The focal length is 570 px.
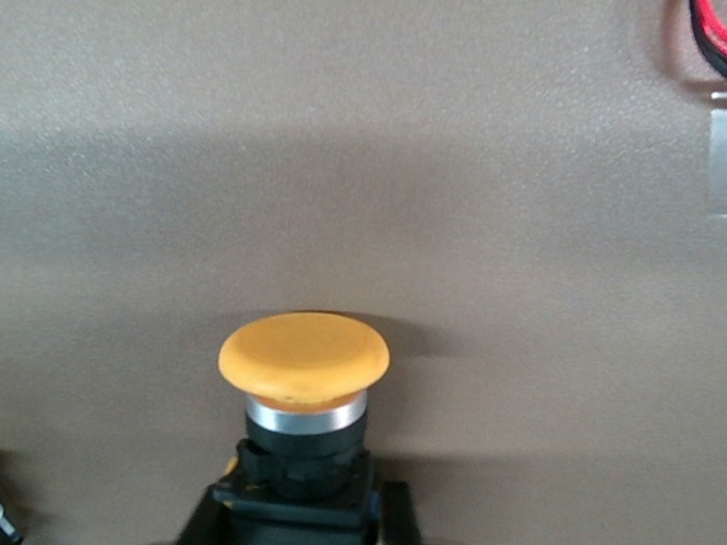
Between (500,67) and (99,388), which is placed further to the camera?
(99,388)

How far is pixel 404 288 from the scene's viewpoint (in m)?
0.142

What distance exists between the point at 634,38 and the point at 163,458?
160 millimetres

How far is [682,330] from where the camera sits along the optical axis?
139mm

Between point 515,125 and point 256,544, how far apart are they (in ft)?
0.371

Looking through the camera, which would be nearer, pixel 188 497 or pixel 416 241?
pixel 416 241

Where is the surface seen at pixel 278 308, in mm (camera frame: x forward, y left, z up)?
(145, 22, -10)

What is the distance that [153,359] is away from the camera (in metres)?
0.151

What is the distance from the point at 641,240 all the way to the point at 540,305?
1.09 inches

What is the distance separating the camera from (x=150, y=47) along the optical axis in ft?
0.438

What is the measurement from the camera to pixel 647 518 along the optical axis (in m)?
0.150

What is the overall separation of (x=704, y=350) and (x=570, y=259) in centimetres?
4.1

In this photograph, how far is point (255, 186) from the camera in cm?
13.9

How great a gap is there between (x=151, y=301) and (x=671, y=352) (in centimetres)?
13.3

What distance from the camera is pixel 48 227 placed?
145 millimetres

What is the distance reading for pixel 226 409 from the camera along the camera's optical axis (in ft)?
0.501

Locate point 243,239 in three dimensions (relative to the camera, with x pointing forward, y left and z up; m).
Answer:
(0.142, 0.030, 0.008)

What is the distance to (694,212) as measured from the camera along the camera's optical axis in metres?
0.133

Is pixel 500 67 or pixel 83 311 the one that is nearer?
pixel 500 67

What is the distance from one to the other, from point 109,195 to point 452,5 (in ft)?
0.309

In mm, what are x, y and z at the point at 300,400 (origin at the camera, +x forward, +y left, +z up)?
(115, 13, -26)
